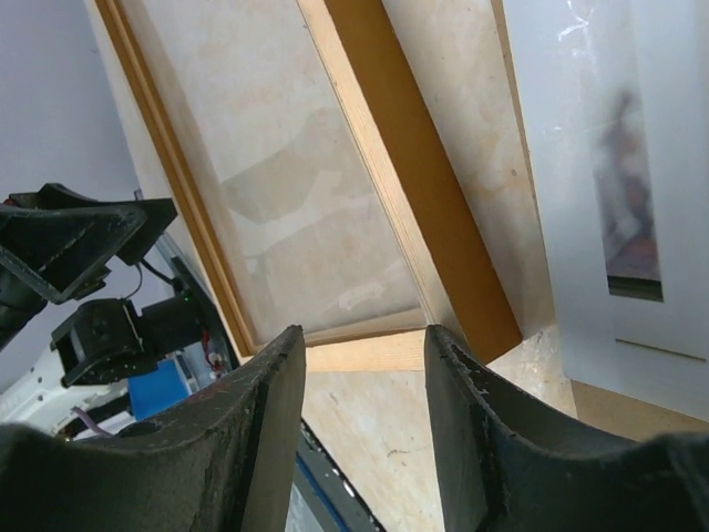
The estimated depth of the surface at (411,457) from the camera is 25 centimeters.
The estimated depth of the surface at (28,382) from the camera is 54 centimeters.
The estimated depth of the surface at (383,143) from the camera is 14 centimeters.
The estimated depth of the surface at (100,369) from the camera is 52 centimeters.
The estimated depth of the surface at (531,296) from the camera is 14 centimeters.
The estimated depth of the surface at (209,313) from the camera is 57 centimeters.
